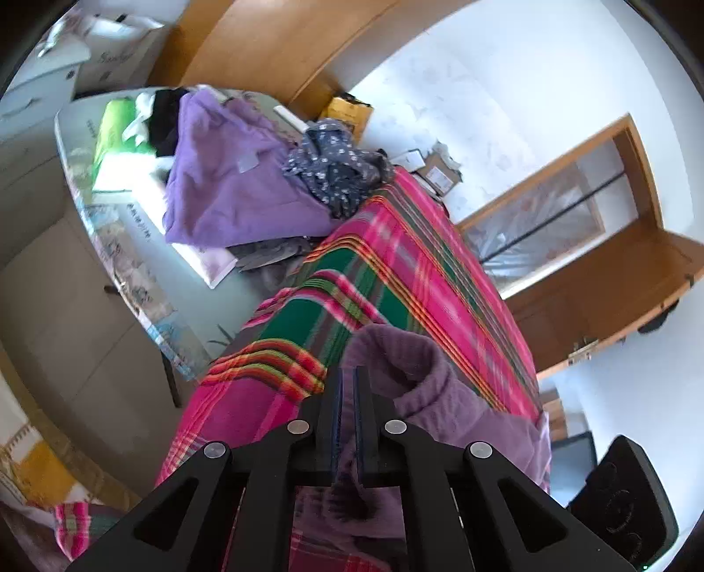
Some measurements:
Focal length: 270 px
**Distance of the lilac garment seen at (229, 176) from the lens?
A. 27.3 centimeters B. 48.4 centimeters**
A

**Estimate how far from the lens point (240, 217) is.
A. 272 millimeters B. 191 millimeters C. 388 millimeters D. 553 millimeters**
A

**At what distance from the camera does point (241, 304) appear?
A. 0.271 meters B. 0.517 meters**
A

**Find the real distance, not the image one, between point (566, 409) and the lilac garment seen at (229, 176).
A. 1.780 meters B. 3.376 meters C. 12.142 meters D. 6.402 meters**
A

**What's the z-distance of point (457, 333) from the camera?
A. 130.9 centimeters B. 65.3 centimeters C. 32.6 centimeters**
C

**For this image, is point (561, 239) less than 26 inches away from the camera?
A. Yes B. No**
B

